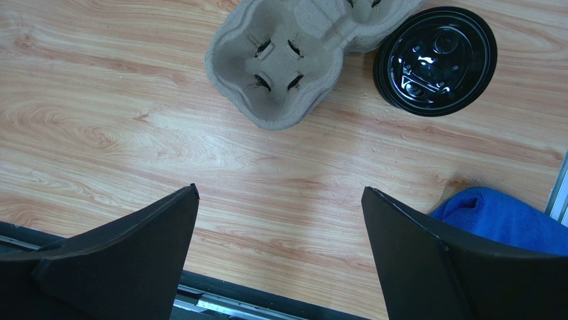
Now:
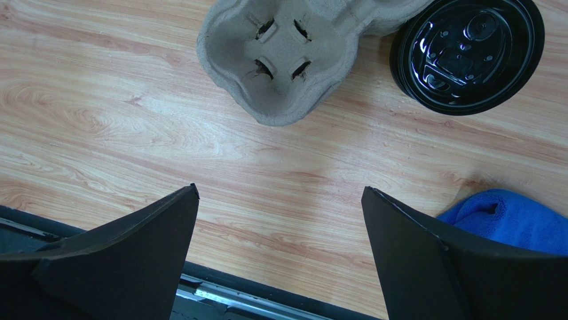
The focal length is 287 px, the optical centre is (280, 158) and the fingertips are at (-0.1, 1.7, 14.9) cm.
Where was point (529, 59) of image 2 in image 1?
[487, 67]
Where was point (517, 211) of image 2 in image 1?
[495, 205]
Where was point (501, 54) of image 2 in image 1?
[465, 64]
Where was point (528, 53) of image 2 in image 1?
[486, 62]
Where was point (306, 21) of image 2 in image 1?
[298, 40]
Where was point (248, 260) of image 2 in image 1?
[249, 267]
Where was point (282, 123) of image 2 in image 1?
[281, 127]
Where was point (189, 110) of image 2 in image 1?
[193, 124]
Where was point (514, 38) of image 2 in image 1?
[474, 51]
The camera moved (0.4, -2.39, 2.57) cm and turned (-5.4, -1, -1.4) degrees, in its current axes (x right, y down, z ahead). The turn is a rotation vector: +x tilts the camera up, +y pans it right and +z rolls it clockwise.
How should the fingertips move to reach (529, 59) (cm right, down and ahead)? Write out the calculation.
Same point in image 1: (487, 67)
Lens distortion: small
Corrected for the turn = (487, 67) rotated by (5.4, 1, 1.4) degrees = (505, 40)
Parallax in x = 505 - 529 = -24 px
Pixels from centre = 505 - 280 = 225 px
Depth = (focal length · move right - pixels from centre · move ahead) / parallax = (287 · 0.4 - 225 · 2.57) / (-24) = (114.8 - 578.25) / (-24) = -463.45 / (-24) = 19.3 cm
Right of the camera ≈ 17.0 cm
Down from the camera ≈ -6.8 cm
From the fingertips = (right, down, depth) - fingertips = (17.0, -6.8, 19.3) - (-0.1, 1.7, 14.9) = (17.1, -8.5, 4.4) cm
Between the fingers? no
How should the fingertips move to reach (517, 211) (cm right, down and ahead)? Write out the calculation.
Same point in image 1: (495, 205)
Lens distortion: small
Corrected for the turn = (495, 205) rotated by (5.4, 1, 1.4) degrees = (499, 183)
Parallax in y = 183 - 211 = -28 px
Pixels from centre = 183 - 158 = 25 px
Depth = (focal length · move down - pixels from centre · move ahead) / parallax = (287 · (-2.39) - 25 · 2.57) / (-28) = (-685.93 - 64.25) / (-28) = -750.18 / (-28) = 26.8 cm
Right of the camera ≈ 22.4 cm
Down from the camera ≈ 5.0 cm
From the fingertips = (right, down, depth) - fingertips = (22.4, 5.0, 26.8) - (-0.1, 1.7, 14.9) = (22.5, 3.3, 11.9) cm
Between the fingers? no
